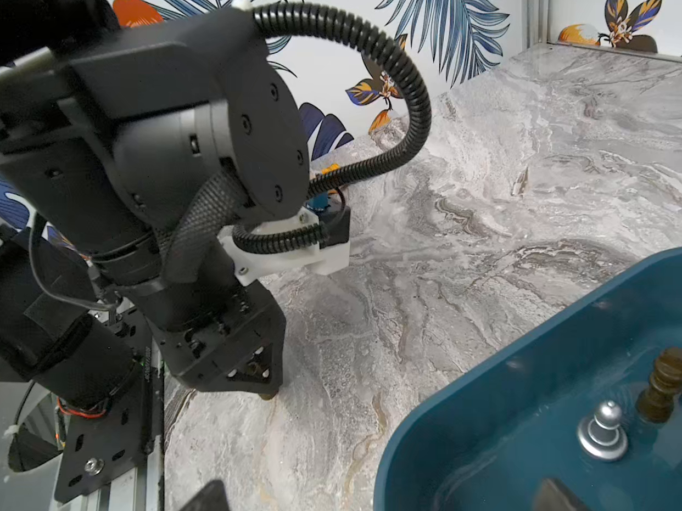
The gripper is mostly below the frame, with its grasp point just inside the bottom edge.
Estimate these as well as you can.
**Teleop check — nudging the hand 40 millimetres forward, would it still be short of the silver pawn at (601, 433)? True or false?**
True

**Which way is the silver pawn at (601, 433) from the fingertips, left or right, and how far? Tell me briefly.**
121 millimetres to the right or so.

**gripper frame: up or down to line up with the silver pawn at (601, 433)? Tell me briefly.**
Go down.

